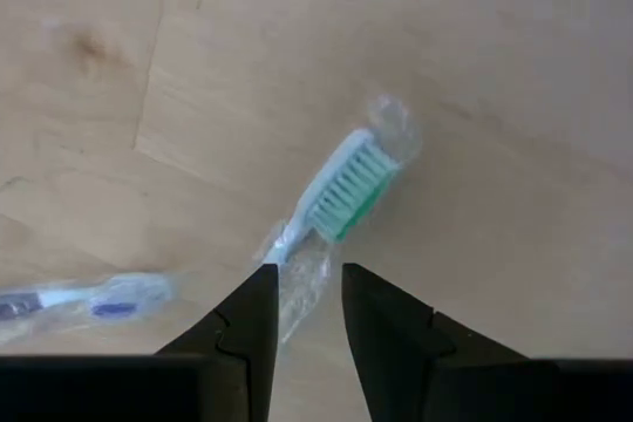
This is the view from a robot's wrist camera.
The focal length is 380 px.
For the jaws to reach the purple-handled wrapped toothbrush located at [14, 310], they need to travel 133 millimeters left, 50 millimeters down and 54 millimeters forward.
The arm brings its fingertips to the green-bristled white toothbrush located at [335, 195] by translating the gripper 8 millimeters right, 21 millimeters up and 13 millimeters forward.
